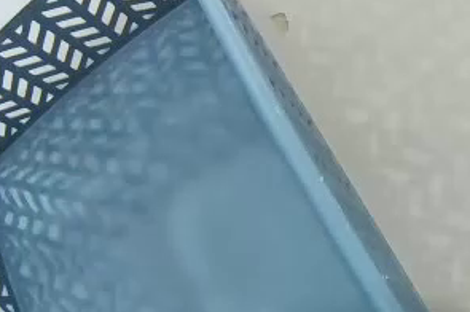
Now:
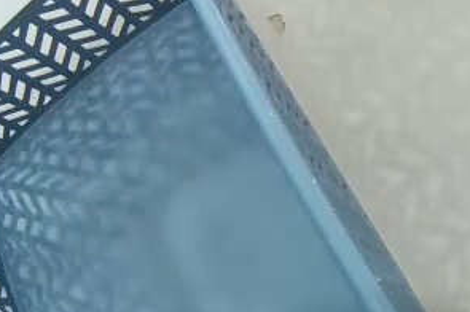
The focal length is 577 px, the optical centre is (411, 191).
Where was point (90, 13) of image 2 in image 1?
[92, 11]
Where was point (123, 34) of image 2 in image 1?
[126, 32]
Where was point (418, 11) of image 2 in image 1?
[421, 11]
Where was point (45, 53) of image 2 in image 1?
[47, 51]
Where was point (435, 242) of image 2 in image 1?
[438, 242]
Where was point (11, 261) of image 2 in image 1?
[13, 260]
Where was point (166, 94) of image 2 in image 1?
[169, 93]
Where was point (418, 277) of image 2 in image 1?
[421, 277]
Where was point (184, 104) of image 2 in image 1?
[186, 102]
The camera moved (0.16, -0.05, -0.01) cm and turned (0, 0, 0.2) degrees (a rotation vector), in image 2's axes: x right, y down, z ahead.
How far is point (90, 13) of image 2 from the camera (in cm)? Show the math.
Match in image 1: (92, 11)
Lens distortion: too large to triangulate
Estimated depth ~ 25.3 cm
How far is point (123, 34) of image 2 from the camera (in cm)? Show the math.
Match in image 1: (126, 32)
Lens distortion: too large to triangulate
Estimated depth ~ 28.3 cm
